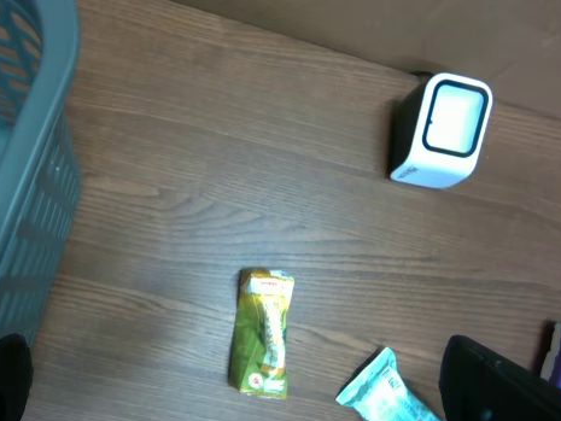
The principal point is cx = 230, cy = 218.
Question: Estimate where the green packet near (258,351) is relative to the camera in 3D, returning x, y, z in cm with axes x right, y down, z forward.
Answer: (3.0, 14.2, 42.0)

